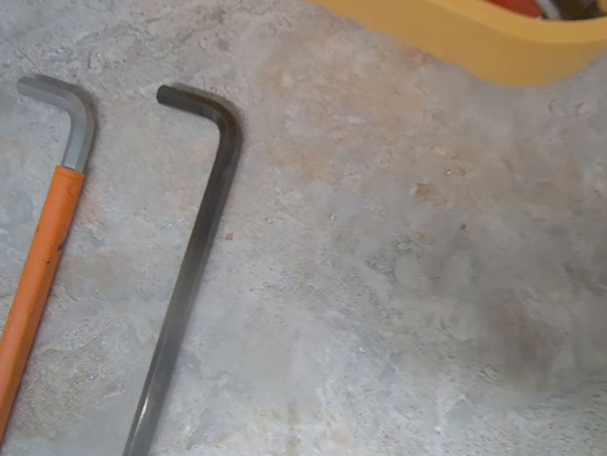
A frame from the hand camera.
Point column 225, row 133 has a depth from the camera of 8.3in.
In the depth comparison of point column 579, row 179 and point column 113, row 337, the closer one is point column 579, row 179.
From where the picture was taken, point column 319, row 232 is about 8.0in away.
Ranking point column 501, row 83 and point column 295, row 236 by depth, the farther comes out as point column 295, row 236.
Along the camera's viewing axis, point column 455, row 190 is 7.4in out.
